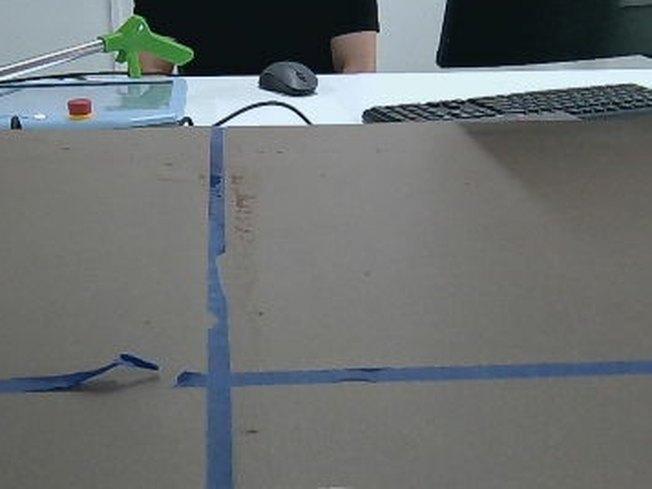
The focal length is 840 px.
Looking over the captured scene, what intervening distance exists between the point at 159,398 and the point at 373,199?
0.26 m

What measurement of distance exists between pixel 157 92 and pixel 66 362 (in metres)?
0.82

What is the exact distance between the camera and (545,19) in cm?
80.9

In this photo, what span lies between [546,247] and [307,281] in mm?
147

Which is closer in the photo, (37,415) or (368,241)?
(37,415)

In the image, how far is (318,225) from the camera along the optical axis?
1.715ft

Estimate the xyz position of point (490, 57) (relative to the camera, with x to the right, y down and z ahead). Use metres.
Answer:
(0.153, -0.175, 0.804)

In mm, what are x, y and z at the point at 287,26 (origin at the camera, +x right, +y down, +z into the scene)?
(-73, -416, 1598)

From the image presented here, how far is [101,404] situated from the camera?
336mm

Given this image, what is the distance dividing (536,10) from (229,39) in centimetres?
90.3

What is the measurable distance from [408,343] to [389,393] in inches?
1.66

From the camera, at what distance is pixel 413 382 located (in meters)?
0.36

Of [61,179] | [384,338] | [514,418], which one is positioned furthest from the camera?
[61,179]

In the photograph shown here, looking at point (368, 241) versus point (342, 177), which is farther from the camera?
point (342, 177)

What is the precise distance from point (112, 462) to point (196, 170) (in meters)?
0.34

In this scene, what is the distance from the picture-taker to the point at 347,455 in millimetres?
315

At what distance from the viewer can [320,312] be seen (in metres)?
0.42

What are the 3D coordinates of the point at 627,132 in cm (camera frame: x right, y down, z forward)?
(25.2, -9.5, 73.7)

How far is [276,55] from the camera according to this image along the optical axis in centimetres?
161.4

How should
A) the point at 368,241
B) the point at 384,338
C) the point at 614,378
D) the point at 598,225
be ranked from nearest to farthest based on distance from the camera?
the point at 614,378, the point at 384,338, the point at 368,241, the point at 598,225

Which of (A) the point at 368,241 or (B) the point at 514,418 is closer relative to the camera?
(B) the point at 514,418

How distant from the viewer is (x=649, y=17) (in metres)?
0.87

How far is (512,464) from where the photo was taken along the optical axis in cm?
31.6
